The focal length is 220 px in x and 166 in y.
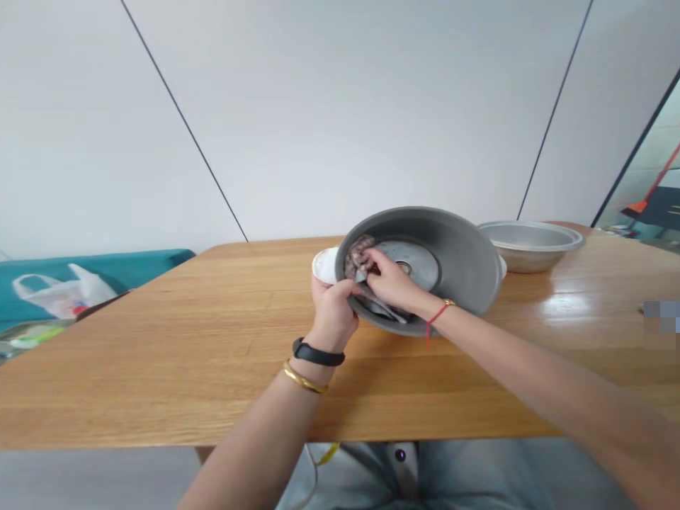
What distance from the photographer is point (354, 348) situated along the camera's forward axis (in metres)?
0.39

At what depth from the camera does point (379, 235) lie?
415mm

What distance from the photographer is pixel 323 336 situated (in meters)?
0.26

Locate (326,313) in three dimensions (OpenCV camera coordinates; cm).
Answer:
(-1.4, 9.0, 26.0)

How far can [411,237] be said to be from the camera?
1.352 feet

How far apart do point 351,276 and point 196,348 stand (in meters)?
0.37

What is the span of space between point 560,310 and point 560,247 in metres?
0.17

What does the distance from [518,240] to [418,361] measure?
49.9cm

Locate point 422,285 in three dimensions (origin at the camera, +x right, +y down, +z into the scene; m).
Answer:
(0.153, 0.074, 0.389)

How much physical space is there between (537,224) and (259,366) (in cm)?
75.0

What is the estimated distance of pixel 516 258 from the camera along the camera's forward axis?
0.47 metres

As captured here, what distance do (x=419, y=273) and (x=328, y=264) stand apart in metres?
0.18

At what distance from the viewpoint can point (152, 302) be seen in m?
0.66

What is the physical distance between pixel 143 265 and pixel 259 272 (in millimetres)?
641

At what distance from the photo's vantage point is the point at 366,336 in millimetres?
421

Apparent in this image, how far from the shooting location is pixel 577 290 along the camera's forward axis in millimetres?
435

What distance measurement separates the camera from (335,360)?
26.5cm

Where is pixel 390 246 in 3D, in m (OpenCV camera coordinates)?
(0.095, -0.020, 0.396)
